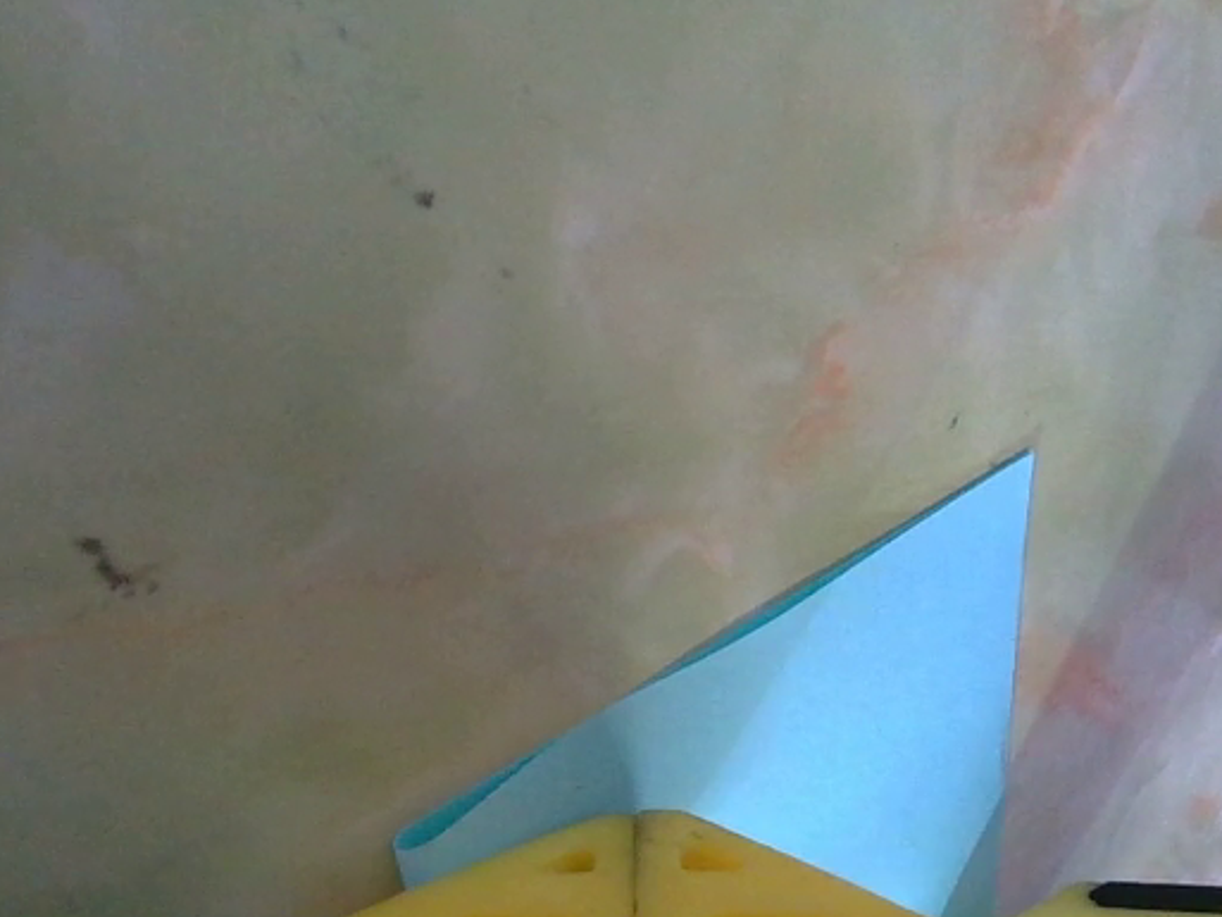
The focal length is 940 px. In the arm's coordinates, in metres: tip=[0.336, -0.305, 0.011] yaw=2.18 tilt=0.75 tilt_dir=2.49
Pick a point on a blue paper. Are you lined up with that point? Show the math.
Blue paper: at (839, 730)
Spot straight below the gripper: (634, 801)
Offset right in the picture ~ 0.032 m
Offset up in the picture ~ -0.003 m
Picture right, in the arm's axes = (cos(yaw), sin(yaw)) = (cos(2.18), sin(2.18)) = (-0.572, 0.820)
Picture up, in the arm's axes = (-sin(yaw), cos(yaw)) = (-0.820, -0.572)
Move = offset right * picture right + offset up * picture up = 0.032 * (-0.572, 0.820) + (-0.003) * (-0.820, -0.572) = (-0.016, 0.028) m
Goal = tip + move = (0.336, -0.305) + (-0.016, 0.028) = (0.320, -0.277) m
Length of the move = sqrt((-0.016)**2 + 0.028**2) = 0.032 m
Lined up (within 0.02 m)? 0.032 >= 0.02, so no
